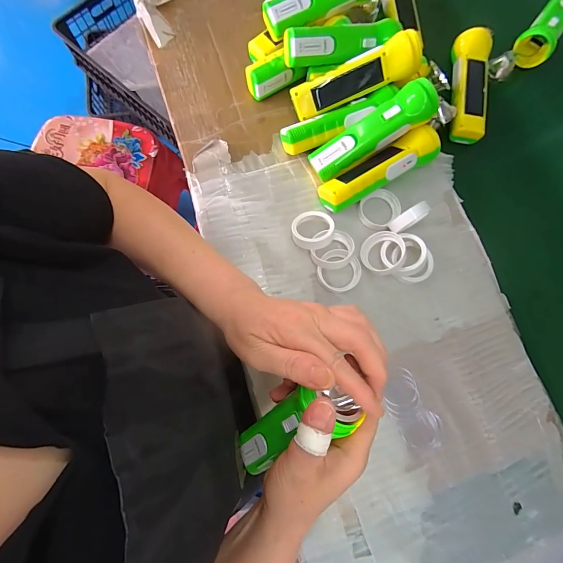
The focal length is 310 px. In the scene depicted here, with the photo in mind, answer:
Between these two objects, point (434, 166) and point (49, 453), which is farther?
point (434, 166)

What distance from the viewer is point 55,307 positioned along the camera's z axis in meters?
0.180

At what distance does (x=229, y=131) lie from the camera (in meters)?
0.424

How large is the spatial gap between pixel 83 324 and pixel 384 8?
1.847 feet

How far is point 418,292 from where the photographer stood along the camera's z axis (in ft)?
1.270

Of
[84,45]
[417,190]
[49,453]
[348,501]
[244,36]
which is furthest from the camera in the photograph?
[84,45]

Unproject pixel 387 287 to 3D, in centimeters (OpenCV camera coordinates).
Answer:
(13.1, 0.7, 38.8)

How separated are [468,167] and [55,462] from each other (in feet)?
2.204

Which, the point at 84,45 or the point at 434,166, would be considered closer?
the point at 434,166

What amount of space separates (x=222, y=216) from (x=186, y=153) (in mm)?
105

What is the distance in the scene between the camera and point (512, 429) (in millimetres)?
355

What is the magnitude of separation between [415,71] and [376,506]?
50.5 centimetres

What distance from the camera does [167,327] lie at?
0.231m

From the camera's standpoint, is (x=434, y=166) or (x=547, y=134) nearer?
(x=434, y=166)

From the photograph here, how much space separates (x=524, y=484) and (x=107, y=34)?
1538mm

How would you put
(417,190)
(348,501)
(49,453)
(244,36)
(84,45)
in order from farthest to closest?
(84,45), (244,36), (417,190), (348,501), (49,453)

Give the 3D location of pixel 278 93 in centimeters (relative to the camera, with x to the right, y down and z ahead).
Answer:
(-0.4, -26.5, 43.1)

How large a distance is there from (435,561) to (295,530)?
0.692 feet

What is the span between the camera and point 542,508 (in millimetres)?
342

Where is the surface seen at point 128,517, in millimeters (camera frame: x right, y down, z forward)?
(-77, 117, 157)

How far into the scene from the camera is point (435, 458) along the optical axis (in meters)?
0.352

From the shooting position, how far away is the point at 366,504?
13.55 inches

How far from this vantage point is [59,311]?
0.594 ft
